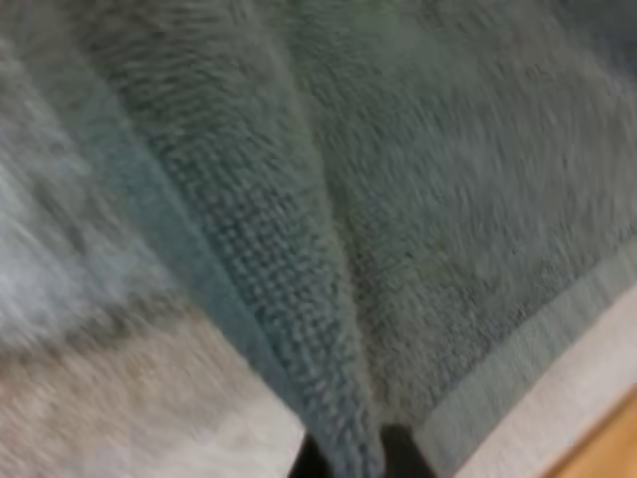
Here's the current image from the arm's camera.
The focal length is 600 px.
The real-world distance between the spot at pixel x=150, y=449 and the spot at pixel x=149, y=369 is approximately 1in.
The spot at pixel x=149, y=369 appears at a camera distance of 6in.
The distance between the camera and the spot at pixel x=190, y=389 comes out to 7in.
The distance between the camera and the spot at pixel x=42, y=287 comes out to 6in.
